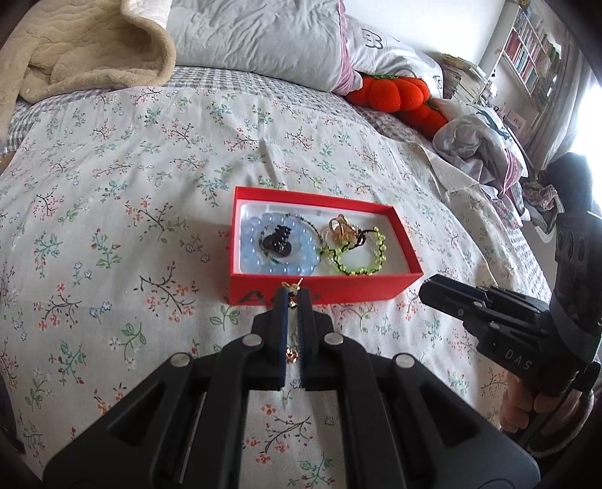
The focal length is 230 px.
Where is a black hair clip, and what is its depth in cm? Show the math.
Location: (276, 243)
Edge pixels: (259, 241), (288, 241)
Size in pixels = 288 - 259 = 29 px
Physical size ≈ 2.5 cm
Depth = focal length · physical size / size in pixels = 230 · 2.5 / 29 = 19.8 cm
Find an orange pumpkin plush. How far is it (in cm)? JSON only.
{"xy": [395, 94], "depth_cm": 64.7}
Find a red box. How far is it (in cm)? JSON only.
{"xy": [404, 240], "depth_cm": 22.7}
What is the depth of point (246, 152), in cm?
35.7
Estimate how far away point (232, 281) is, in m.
0.158
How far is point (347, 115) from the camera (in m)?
0.516
